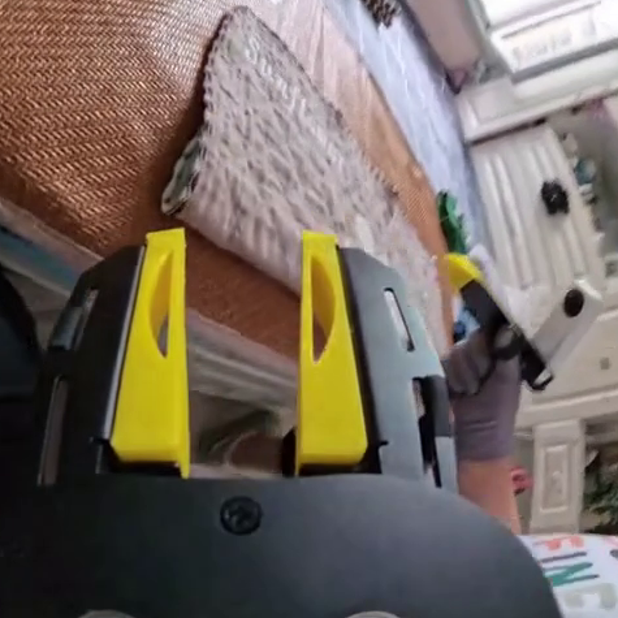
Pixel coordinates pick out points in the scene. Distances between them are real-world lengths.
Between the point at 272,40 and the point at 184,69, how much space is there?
0.274 meters

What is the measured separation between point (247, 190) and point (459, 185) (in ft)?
7.936

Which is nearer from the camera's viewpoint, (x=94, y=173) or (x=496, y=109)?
(x=94, y=173)

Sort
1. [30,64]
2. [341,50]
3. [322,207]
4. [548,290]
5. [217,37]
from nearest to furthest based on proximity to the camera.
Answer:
[30,64] → [217,37] → [322,207] → [341,50] → [548,290]

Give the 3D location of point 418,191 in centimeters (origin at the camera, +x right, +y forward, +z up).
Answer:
(40.9, 127.0, 40.8)

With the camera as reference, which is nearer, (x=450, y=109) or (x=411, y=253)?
(x=411, y=253)

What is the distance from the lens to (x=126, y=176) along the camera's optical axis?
27.5 cm

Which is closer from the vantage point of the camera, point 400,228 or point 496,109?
point 400,228

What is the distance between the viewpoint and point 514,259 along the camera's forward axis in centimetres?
244.1

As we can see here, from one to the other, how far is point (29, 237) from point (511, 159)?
129.52 inches

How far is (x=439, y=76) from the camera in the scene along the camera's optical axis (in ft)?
9.353

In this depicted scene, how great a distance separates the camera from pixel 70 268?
272mm

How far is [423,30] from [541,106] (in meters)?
1.304

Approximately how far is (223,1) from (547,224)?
273.0cm

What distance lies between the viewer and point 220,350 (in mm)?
422

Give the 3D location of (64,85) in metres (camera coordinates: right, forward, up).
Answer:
(-0.195, 0.212, 0.175)

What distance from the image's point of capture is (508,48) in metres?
2.724

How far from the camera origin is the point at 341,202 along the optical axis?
0.602 meters

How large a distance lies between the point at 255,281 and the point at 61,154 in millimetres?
249

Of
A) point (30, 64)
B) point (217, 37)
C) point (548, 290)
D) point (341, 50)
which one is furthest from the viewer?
point (548, 290)

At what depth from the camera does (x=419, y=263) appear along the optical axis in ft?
3.235

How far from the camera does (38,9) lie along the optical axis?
177 mm

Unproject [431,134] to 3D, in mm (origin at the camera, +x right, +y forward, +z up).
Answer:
(716, 1848, 930)
